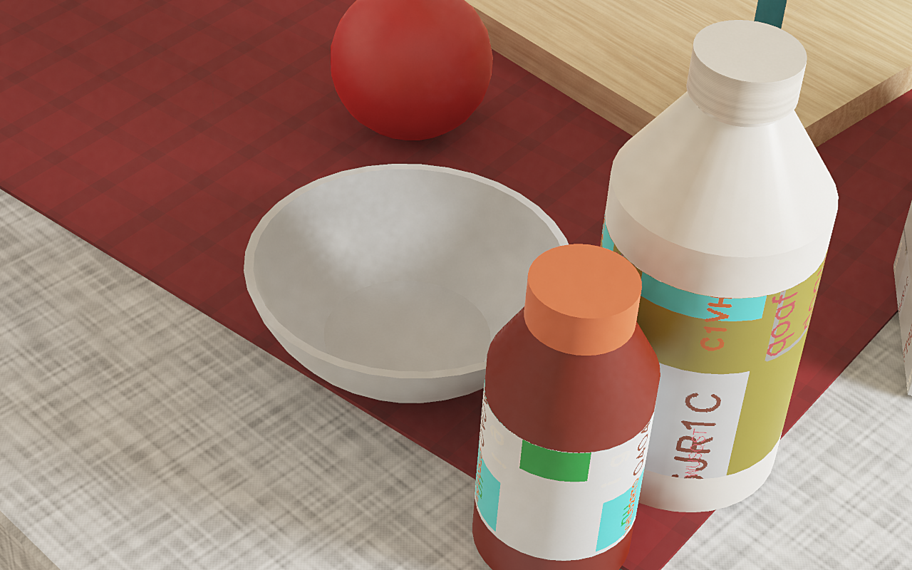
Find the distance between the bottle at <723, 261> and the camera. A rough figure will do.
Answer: Its depth is about 0.46 m.
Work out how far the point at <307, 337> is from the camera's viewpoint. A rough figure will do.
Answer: Roughly 0.56 m.
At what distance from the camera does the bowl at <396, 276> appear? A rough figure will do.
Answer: Close to 0.59 m.
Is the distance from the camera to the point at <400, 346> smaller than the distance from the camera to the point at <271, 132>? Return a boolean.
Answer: True
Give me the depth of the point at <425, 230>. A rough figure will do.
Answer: Depth: 0.60 m.
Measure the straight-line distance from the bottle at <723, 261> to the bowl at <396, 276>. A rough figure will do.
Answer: 0.16 m
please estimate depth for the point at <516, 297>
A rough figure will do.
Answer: Looks like 0.58 m.
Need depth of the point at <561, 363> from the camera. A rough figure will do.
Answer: About 0.45 m from the camera.
